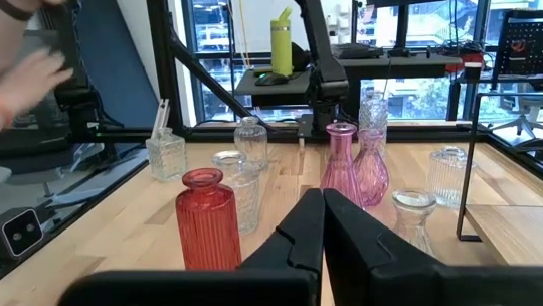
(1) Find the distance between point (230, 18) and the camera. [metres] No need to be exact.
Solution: 3.37 metres or so.
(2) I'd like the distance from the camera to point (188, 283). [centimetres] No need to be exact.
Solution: 4 centimetres or so.
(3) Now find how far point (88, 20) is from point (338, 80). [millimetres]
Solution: Approximately 2863 millimetres.
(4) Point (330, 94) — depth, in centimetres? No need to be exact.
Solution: 69 centimetres or so.
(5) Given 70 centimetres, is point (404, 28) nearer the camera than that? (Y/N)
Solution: N
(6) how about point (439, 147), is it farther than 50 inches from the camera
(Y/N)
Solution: N
